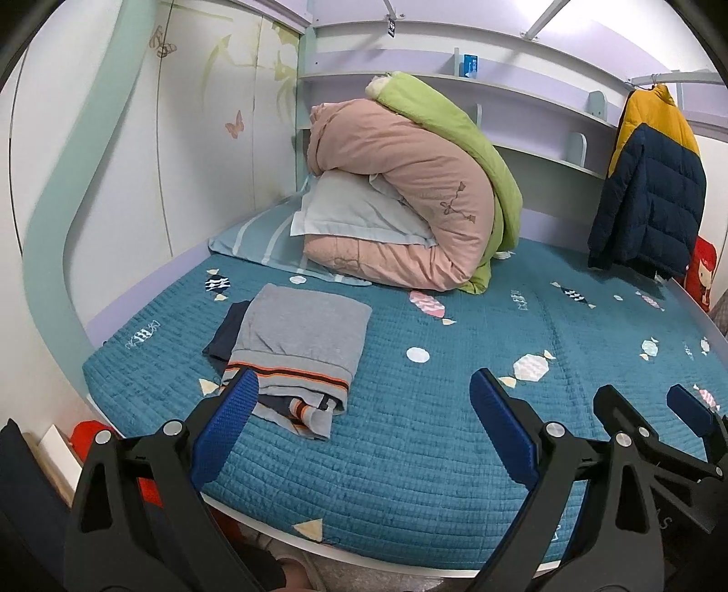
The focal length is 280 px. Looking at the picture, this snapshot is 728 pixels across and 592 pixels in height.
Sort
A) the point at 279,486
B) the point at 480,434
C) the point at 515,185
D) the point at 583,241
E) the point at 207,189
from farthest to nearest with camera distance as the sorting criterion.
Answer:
1. the point at 583,241
2. the point at 515,185
3. the point at 207,189
4. the point at 480,434
5. the point at 279,486

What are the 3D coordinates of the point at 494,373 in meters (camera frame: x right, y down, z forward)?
(0.239, 0.147, 0.460)

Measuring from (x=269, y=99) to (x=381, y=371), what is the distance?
0.995m

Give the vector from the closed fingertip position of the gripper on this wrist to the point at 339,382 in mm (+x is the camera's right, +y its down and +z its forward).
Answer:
(-36, 91, 252)

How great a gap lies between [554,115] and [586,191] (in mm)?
366

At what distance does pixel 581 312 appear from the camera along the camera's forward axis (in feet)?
2.071

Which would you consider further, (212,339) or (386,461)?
(212,339)

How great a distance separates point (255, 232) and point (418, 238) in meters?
0.458

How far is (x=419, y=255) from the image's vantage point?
0.637 m

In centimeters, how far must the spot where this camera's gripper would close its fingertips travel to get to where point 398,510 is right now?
25.7

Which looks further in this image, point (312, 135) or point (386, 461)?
point (312, 135)

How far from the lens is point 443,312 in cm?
61.7

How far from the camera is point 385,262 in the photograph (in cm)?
65.4

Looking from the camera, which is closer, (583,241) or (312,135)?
(312,135)

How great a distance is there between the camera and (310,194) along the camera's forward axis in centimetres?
70.1

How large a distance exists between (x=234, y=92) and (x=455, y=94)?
0.815 meters

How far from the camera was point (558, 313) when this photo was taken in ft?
2.039

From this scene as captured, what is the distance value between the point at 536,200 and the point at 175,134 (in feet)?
4.364

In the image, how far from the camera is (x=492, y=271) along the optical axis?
31.81 inches

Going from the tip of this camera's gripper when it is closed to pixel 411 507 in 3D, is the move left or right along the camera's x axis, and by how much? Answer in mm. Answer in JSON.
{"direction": "right", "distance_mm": 56}

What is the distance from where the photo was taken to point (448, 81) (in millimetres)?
785

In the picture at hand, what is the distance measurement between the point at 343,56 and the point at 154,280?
114.4 cm

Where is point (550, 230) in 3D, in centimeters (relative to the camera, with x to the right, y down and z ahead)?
(84.4, -28.4, 104.6)

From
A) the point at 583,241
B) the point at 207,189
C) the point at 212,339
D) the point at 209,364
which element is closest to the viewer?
the point at 209,364

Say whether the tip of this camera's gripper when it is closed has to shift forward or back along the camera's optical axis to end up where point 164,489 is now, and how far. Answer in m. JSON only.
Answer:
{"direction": "back", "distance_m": 0.089}

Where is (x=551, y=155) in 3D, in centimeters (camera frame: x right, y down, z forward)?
(77.9, -57.2, 87.1)

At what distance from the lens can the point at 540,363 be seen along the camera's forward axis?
1.565 feet
